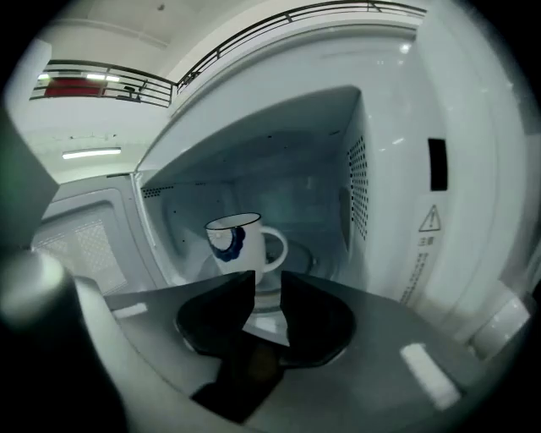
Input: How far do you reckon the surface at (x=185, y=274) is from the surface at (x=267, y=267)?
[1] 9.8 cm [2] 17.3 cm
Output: 2
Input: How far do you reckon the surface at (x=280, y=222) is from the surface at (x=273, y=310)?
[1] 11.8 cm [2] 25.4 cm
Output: 2
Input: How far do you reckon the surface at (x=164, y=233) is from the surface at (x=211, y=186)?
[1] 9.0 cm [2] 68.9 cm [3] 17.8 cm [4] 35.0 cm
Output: 3
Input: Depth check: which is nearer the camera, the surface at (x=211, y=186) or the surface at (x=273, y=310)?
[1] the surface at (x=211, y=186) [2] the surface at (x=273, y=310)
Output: 2
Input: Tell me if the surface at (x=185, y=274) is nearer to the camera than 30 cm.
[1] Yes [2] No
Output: 1
